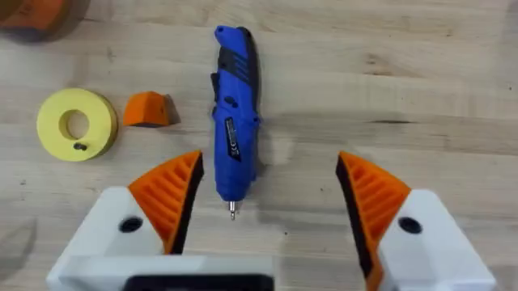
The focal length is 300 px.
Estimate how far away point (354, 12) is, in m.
0.376
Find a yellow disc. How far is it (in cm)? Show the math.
Pixel: (74, 99)
Endpoints: (37, 124), (116, 124)
Apparent size = 116 − 37 = 79 px
Real size ≈ 9.3 cm
Depth = focal length × real size ÷ apparent size = 300 × 9.3 ÷ 79 = 35.3 cm
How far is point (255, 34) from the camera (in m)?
0.375
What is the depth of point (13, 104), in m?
0.371
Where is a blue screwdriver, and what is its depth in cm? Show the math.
Pixel: (235, 79)
Endpoints: (214, 122), (259, 122)
Apparent size = 259 − 214 = 45 px
Real size ≈ 5.2 cm
Depth = focal length × real size ÷ apparent size = 300 × 5.2 ÷ 45 = 34.7 cm
